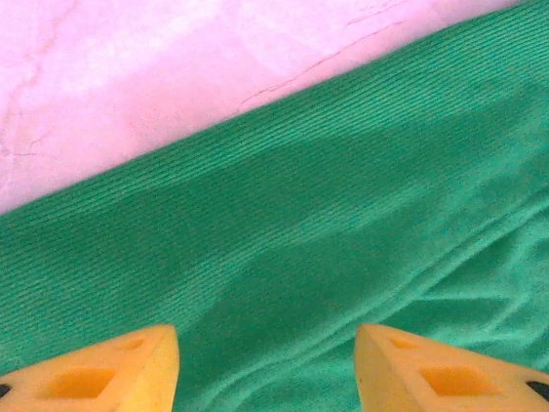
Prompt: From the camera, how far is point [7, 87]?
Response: 109mm

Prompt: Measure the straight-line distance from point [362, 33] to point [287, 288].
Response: 95mm

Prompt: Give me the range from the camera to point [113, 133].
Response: 119mm

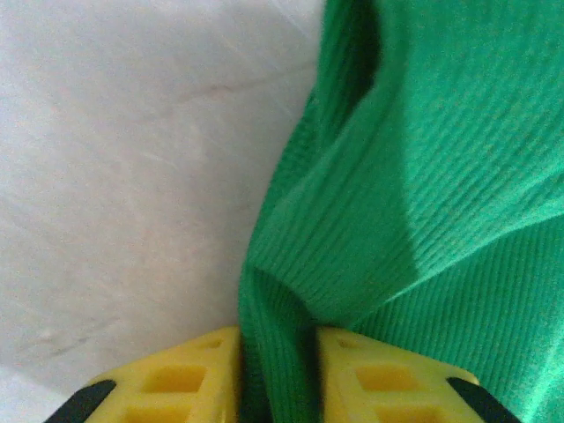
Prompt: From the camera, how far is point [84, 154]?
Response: 66mm

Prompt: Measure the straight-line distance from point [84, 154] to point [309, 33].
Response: 52mm

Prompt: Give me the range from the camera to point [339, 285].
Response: 81mm

